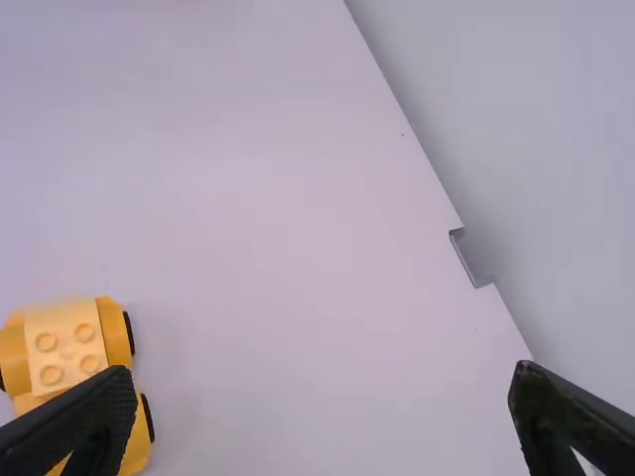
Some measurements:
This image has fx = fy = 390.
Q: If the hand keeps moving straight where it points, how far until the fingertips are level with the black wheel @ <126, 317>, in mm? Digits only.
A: 109
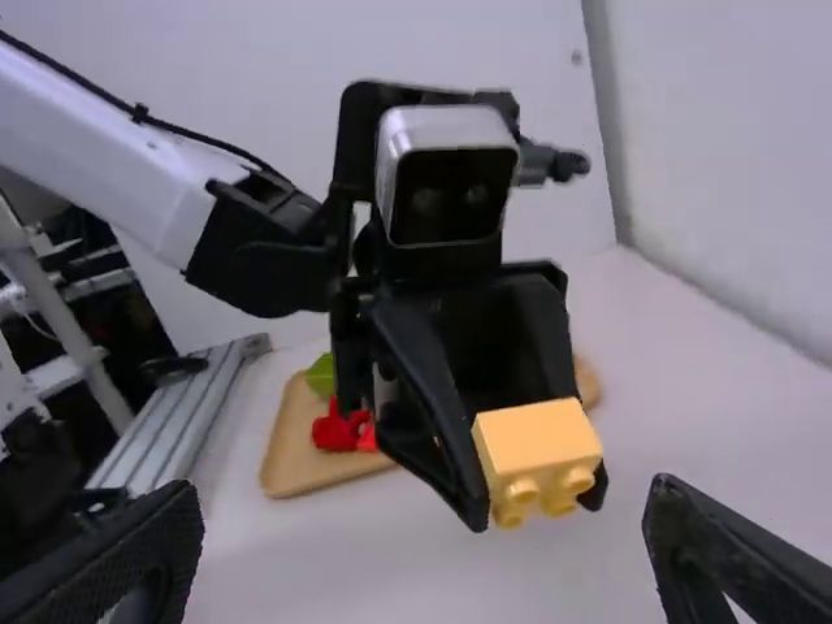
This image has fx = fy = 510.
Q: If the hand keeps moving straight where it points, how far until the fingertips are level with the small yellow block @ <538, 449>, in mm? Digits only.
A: 40
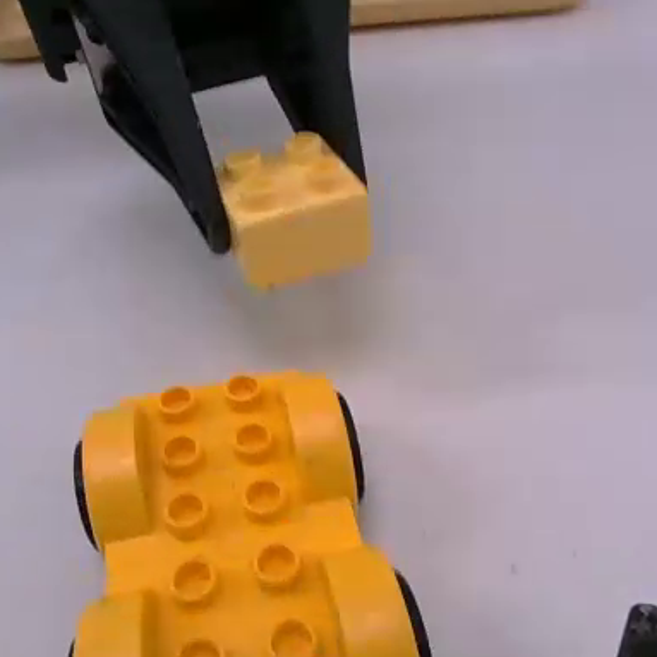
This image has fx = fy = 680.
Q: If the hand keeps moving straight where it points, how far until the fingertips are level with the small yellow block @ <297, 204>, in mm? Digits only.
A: 89
